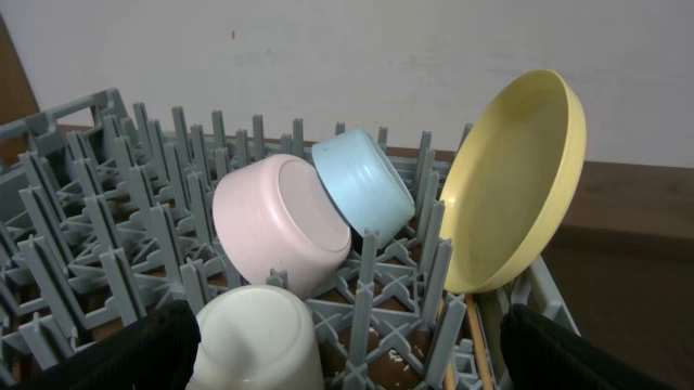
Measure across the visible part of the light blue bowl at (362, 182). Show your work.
Actual size ≈ 10.1 cm
Edges: (333, 138), (396, 233)
Size in pixels = sqrt((396 - 333)^2 + (233 - 138)^2) = 114 px
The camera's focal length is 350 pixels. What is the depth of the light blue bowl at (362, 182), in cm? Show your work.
Distance = focal length * actual size / size in pixels = 350 * 10.1 / 114 = 31.0 cm
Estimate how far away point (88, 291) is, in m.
0.294
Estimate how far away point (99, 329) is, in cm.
26.9
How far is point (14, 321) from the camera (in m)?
0.269
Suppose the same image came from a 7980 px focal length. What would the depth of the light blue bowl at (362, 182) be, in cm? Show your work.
Distance = focal length * actual size / size in pixels = 7980 * 10.1 / 114 = 707.0 cm
